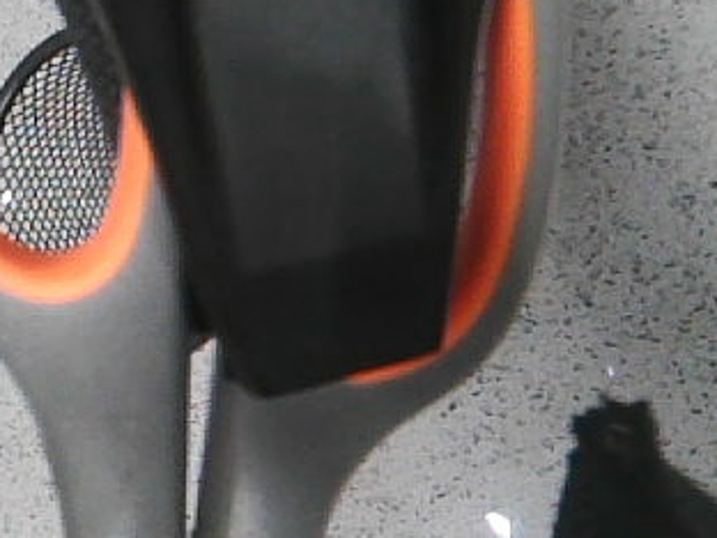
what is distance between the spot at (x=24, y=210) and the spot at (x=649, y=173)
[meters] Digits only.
0.168
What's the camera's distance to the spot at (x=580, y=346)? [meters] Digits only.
0.325
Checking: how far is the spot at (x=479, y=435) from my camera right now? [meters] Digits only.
0.340
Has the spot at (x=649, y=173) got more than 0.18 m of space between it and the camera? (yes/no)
Yes.
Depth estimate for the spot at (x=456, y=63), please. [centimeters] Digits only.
10.3
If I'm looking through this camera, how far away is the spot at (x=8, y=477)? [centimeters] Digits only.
42.2
